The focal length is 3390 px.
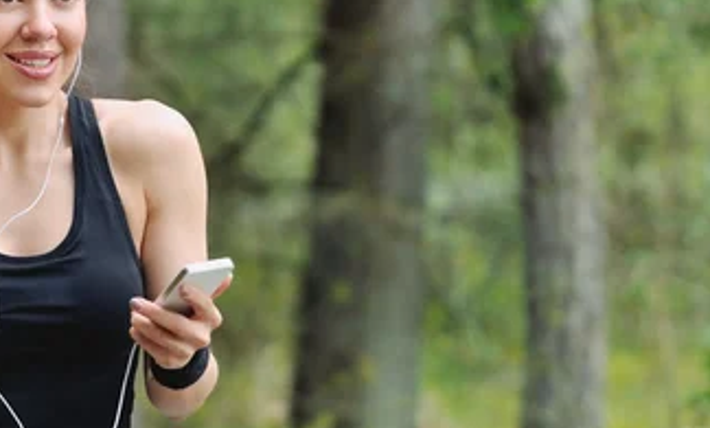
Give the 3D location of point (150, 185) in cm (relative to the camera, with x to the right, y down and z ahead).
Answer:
(-32, -4, 529)

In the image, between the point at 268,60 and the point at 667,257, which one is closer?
the point at 667,257

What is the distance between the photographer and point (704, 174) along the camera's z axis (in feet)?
75.9

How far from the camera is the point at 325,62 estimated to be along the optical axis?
2385 cm

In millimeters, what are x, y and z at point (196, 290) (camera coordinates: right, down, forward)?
(-226, 109, 4831)

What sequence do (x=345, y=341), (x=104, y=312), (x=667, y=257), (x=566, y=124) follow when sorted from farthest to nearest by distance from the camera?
1. (x=345, y=341)
2. (x=667, y=257)
3. (x=566, y=124)
4. (x=104, y=312)

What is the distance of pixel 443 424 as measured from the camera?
104 ft

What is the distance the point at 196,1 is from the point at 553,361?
25.0ft

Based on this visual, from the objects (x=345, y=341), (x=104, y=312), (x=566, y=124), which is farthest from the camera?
(x=345, y=341)

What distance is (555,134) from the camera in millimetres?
18088

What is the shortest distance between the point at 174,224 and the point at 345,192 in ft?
64.4

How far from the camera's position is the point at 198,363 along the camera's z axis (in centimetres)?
531

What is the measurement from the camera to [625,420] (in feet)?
99.9

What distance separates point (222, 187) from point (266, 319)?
229 cm

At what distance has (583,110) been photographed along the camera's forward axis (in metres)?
18.1

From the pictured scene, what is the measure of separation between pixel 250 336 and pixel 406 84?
7.42 feet

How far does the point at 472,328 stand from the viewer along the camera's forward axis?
79.3 ft

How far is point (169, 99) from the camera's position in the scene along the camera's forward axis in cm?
2198

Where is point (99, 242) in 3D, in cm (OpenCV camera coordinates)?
(-39, 4, 514)

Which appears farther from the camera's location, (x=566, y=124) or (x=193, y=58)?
(x=193, y=58)

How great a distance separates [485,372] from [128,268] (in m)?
18.6

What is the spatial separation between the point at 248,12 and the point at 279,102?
0.92m

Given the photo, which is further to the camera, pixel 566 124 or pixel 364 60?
pixel 364 60
